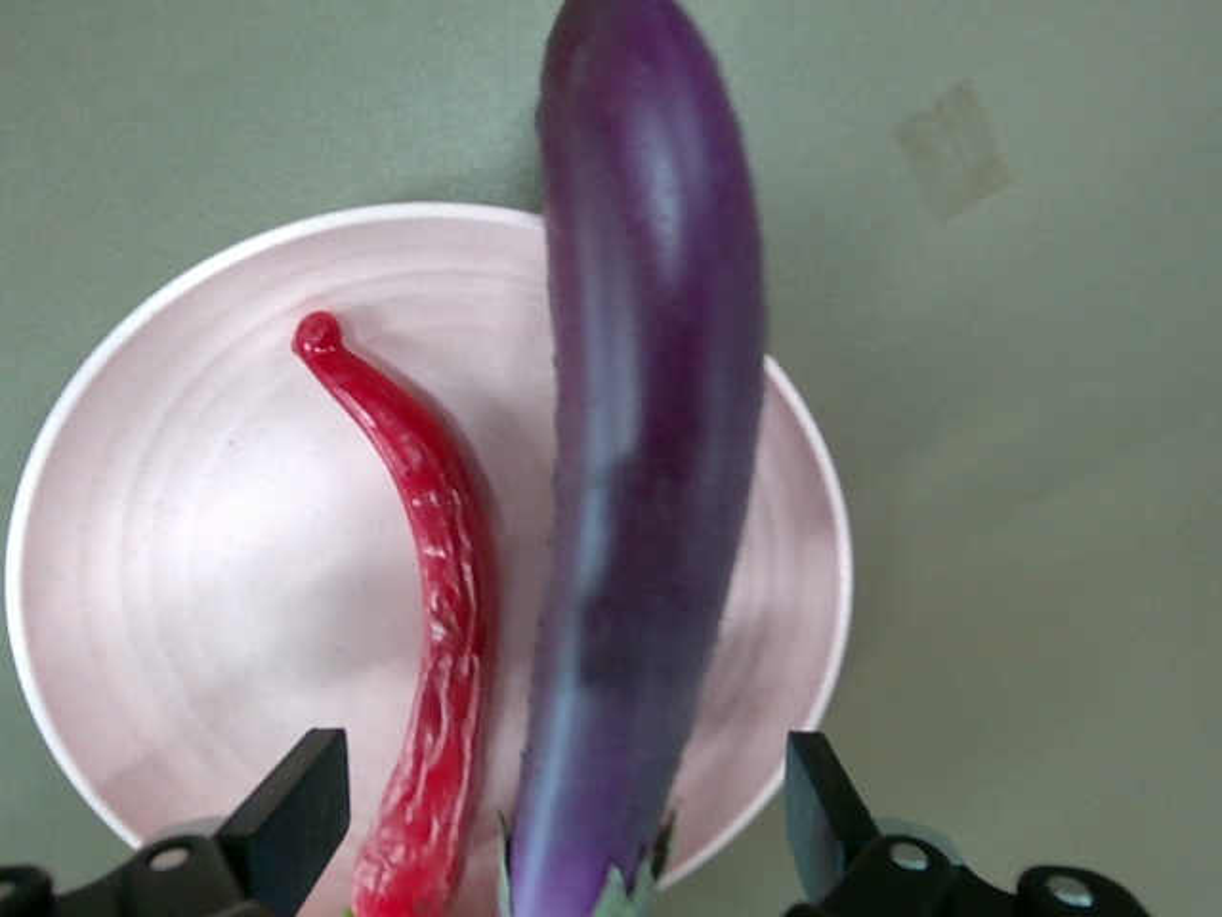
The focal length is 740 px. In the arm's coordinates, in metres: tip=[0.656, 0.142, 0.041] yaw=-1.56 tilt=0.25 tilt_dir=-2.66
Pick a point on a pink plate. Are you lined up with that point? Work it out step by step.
Pink plate: pixel (214, 581)
Going straight down, the gripper lands at: (570, 746)
Error right in the image ≈ -0.088 m
Error up in the image ≈ 0.026 m
Image right, in the arm's axes = (cos(yaw), sin(yaw)) = (cos(-1.56), sin(-1.56)) = (0.011, -1.000)
Image up, in the arm's axes = (-sin(yaw), cos(yaw)) = (1.000, 0.011)
Move = error right × image right + error up × image up = -0.088 × (0.011, -1.000) + 0.026 × (1.000, 0.011) = (0.025, 0.088) m
Goal = tip + move = (0.656, 0.142) + (0.025, 0.088) = (0.681, 0.230) m
Distance to move = √(0.025² + 0.088²) = 0.091 m
Lined up (within 0.02 m)? 0.091 ≥ 0.02, so no
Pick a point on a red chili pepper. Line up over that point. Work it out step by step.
Red chili pepper: pixel (409, 864)
Going straight down, the gripper lands at: (570, 746)
Error right in the image ≈ -0.040 m
Error up in the image ≈ -0.039 m
Image right, in the arm's axes = (cos(yaw), sin(yaw)) = (cos(-1.56), sin(-1.56)) = (0.011, -1.000)
Image up, in the arm's axes = (-sin(yaw), cos(yaw)) = (1.000, 0.011)
Move = error right × image right + error up × image up = -0.040 × (0.011, -1.000) + (-0.039) × (1.000, 0.011) = (-0.039, 0.040) m
Goal = tip + move = (0.656, 0.142) + (-0.039, 0.040) = (0.617, 0.182) m
Distance to move = √((-0.039)² + 0.040²) = 0.056 m
Lined up before the move (within 0.02 m)? 0.056 ≥ 0.02, so no
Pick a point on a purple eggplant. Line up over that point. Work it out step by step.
Purple eggplant: pixel (652, 228)
Going straight down, the gripper lands at: (570, 746)
Error right in the image ≈ 0.017 m
Error up in the image ≈ 0.110 m
Image right, in the arm's axes = (cos(yaw), sin(yaw)) = (cos(-1.56), sin(-1.56)) = (0.011, -1.000)
Image up, in the arm's axes = (-sin(yaw), cos(yaw)) = (1.000, 0.011)
Move = error right × image right + error up × image up = 0.017 × (0.011, -1.000) + 0.110 × (1.000, 0.011) = (0.110, -0.016) m
Goal = tip + move = (0.656, 0.142) + (0.110, -0.016) = (0.766, 0.126) m
Distance to move = √(0.110² + (-0.016)²) = 0.111 m
Lined up before the move (within 0.02 m)? 0.111 ≥ 0.02, so no
